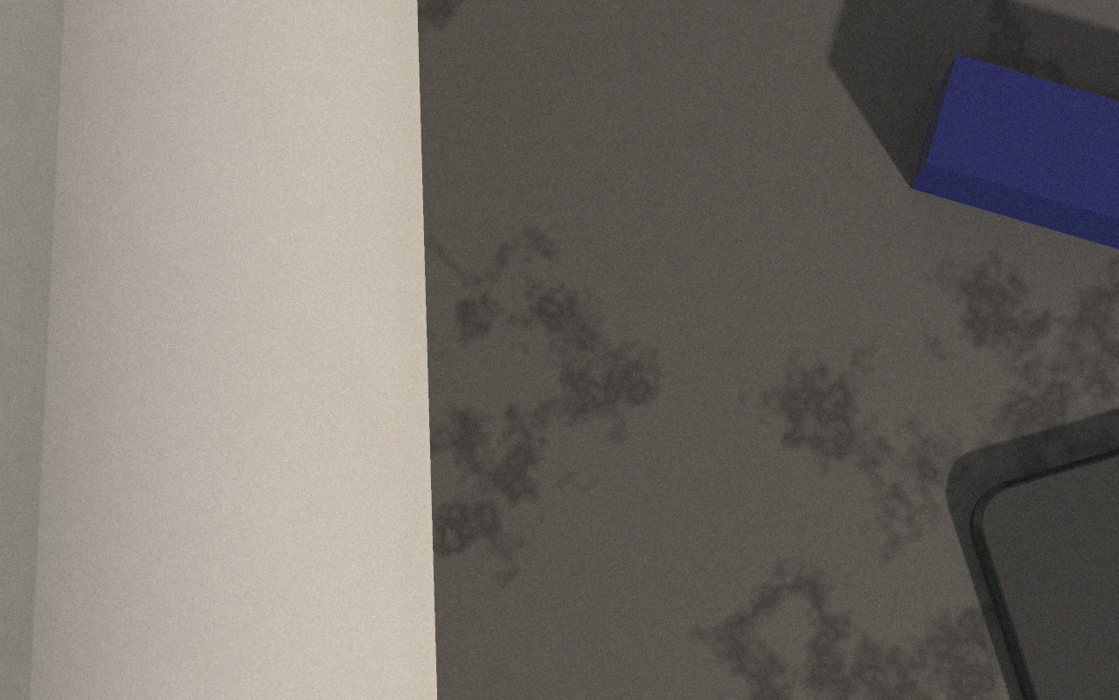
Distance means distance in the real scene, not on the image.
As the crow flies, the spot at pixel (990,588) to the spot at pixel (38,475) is 336mm.
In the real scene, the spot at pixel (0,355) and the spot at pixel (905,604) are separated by 326mm, point to point.
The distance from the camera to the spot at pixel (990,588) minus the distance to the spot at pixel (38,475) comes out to 286mm.
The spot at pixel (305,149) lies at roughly 334mm from the camera.
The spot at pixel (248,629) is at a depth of 299mm.
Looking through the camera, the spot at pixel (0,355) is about 316mm away.
